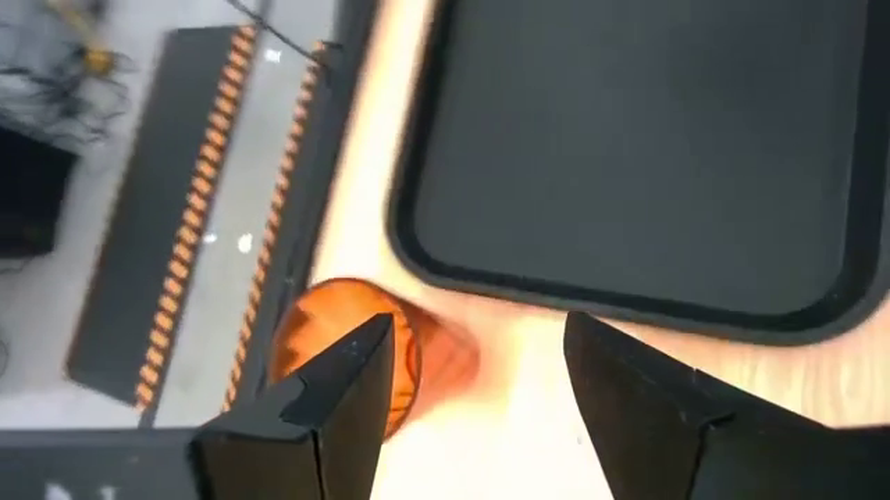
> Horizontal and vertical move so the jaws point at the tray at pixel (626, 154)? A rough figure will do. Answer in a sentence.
To point right at the tray at pixel (626, 154), I need to shift 129 millimetres right and 9 millimetres up.
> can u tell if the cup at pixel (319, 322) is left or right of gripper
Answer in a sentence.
The cup at pixel (319, 322) lies to the gripper's left.
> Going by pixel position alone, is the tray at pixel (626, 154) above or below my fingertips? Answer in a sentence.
The tray at pixel (626, 154) appears above the fingertips in the photo.
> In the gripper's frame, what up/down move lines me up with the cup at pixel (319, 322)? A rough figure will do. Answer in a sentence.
The TCP, moving up or down in the tool frame to center on the cup at pixel (319, 322), needs to go 66 millimetres down.
